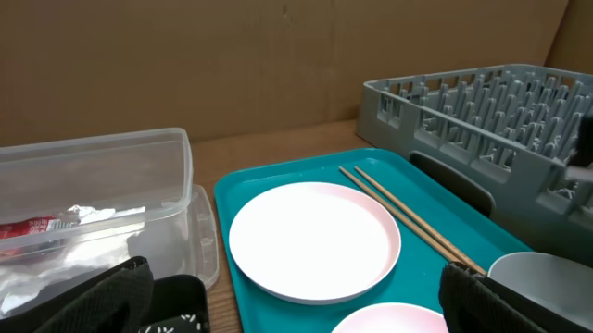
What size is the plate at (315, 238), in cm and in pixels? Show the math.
Real size ≈ 18.1 cm
Edges: (229, 243), (400, 243)
Apparent size = 400 − 229 = 171 px
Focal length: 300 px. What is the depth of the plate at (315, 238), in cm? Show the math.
Depth = focal length × real size / apparent size = 300 × 18.1 / 171 = 31.8 cm
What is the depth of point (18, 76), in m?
0.459
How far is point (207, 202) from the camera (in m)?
0.401
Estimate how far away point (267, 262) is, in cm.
31.5
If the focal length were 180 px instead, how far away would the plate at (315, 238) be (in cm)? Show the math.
Depth = focal length × real size / apparent size = 180 × 18.1 / 171 = 19.1 cm
